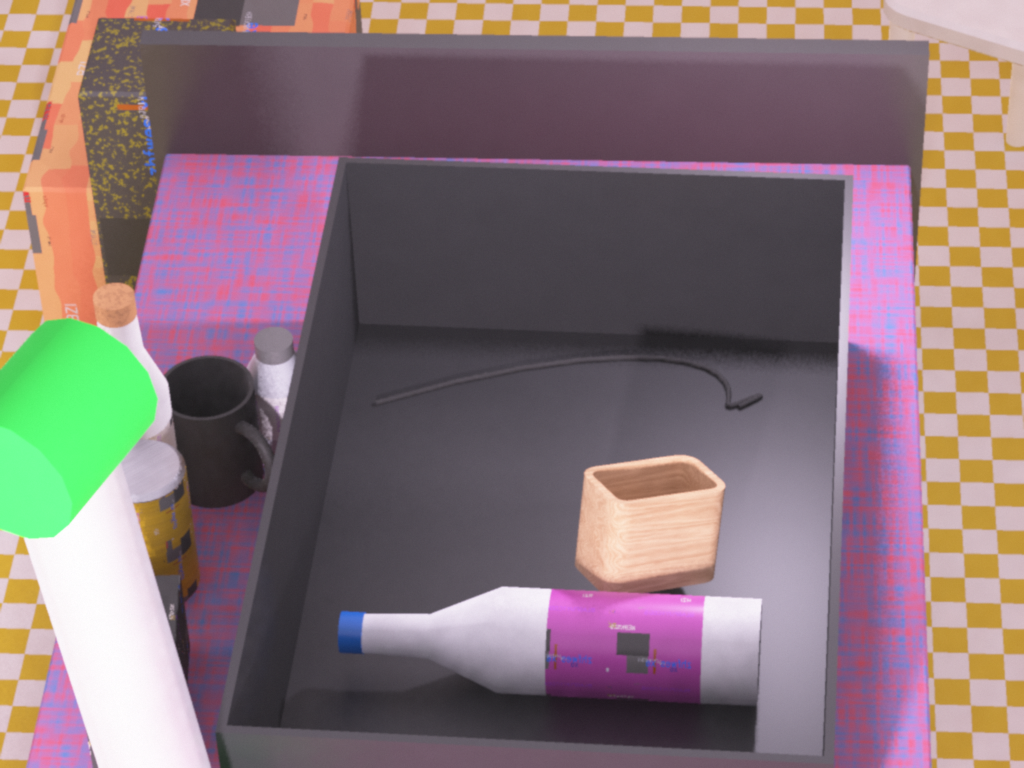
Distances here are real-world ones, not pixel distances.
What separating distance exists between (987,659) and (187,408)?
4.140ft

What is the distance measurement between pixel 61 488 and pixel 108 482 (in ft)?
0.191

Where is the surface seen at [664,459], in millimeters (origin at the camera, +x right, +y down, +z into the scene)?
(112, 55, 2453)

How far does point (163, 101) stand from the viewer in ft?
9.384

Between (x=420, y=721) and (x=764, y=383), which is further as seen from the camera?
(x=764, y=383)

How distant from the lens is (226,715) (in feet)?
7.166

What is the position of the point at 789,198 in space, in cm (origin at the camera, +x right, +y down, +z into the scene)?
(21.5, -14.3, 259.0)

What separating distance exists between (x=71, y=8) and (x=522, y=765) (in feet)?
8.234

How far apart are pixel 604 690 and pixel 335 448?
35.5cm

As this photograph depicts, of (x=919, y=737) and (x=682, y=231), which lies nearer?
(x=919, y=737)

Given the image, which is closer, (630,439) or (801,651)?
(801,651)

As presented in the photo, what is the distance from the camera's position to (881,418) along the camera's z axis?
2.622 m

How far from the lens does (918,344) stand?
12.906ft

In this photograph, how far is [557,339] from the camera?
2.699m

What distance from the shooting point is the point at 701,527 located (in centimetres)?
241.9

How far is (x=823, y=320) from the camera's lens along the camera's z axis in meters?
2.671

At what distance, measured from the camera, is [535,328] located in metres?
2.706

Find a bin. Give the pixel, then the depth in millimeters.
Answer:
[649, 524], 2397 millimeters
